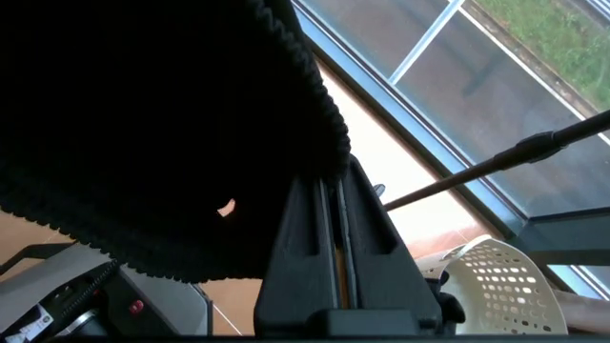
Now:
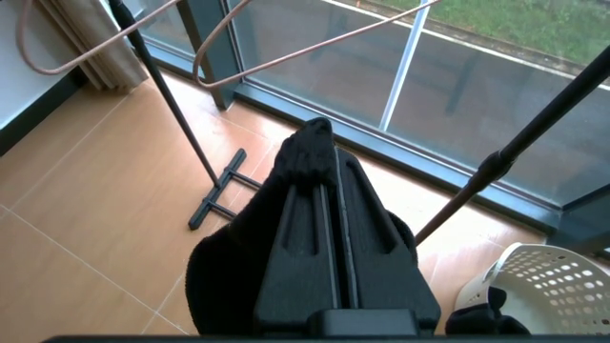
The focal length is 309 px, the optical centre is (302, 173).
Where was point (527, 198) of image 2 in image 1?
[503, 201]
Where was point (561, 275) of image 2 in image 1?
[506, 275]
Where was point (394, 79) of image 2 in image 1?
[433, 35]
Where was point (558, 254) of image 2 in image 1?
[514, 257]
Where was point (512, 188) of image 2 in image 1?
[495, 187]
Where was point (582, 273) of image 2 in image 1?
[526, 279]
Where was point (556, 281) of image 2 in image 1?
[498, 279]
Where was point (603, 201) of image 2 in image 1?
[571, 224]
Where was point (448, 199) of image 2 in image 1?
[434, 179]
